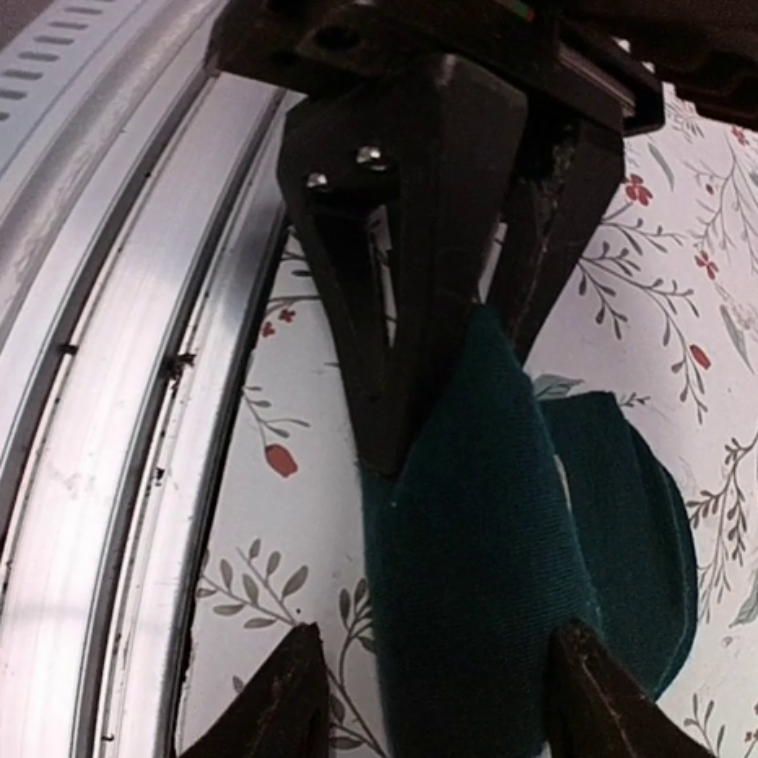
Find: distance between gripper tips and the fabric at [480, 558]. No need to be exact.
It measures 2 cm.
